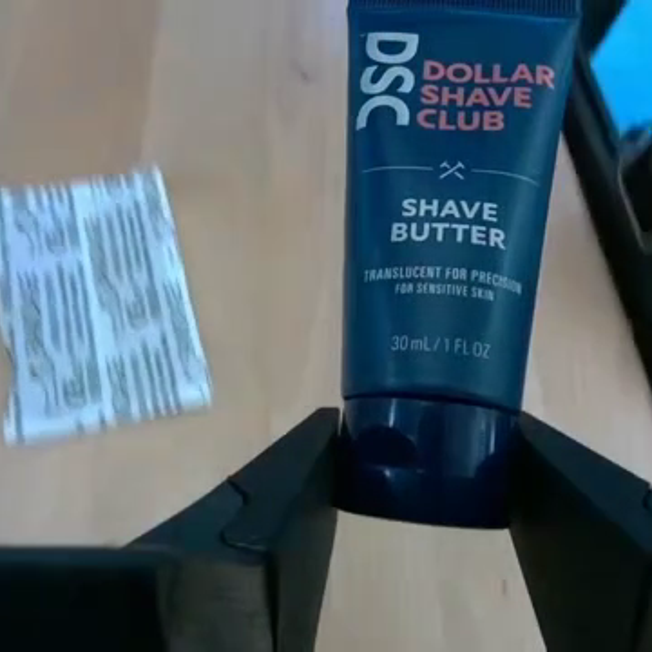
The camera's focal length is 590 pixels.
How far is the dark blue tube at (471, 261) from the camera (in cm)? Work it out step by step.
True size ~ 3.2 cm
Edges: (347, 258), (539, 264)
Apparent size = sqrt((539 - 347)**2 + (264 - 258)**2) = 192 px
Distance from the camera = focal length * true size / apparent size = 590 * 3.2 / 192 = 9.8 cm
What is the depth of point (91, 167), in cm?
20.9
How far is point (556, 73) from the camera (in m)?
0.103
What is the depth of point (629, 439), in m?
0.205
